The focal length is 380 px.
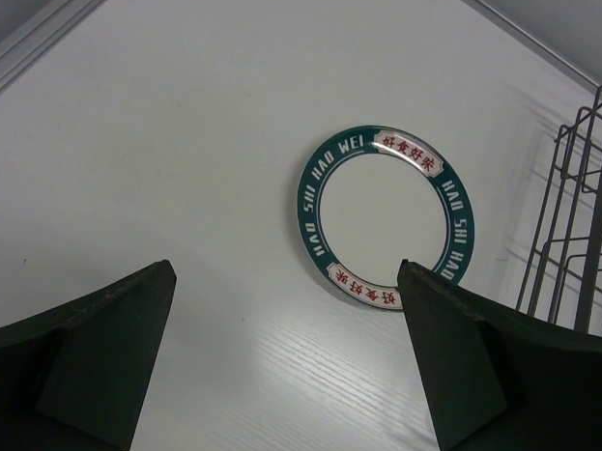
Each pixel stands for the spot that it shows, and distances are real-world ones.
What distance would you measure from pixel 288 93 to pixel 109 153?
0.175m

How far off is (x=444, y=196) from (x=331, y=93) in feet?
0.510

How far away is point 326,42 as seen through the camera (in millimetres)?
406

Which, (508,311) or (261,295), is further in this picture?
(261,295)

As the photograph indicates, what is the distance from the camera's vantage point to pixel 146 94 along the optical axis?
338 millimetres

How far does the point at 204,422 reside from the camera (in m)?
0.280

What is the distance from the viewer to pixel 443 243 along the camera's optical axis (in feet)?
1.206

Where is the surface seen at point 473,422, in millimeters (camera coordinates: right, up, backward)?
(41, -47, -89)

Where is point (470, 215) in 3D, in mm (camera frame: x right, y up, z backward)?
(168, 10, -374)

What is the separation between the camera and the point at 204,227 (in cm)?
31.9

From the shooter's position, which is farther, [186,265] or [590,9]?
[590,9]

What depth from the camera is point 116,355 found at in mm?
105

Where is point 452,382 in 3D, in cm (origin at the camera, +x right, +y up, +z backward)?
(4.1, -4.2, -10.1)

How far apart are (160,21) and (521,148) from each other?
1.357 feet

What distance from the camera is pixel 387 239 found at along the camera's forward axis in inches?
14.04

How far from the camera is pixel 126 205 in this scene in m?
0.308

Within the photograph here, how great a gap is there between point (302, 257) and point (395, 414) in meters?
0.154

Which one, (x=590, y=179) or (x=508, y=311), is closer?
(x=508, y=311)

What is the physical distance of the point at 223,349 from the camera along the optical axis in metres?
0.298

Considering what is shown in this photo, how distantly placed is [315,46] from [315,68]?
0.027 meters

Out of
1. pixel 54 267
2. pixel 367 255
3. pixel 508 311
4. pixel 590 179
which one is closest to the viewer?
pixel 508 311

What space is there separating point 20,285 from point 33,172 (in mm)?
89

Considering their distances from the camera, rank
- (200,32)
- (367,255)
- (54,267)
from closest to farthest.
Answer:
1. (54,267)
2. (367,255)
3. (200,32)
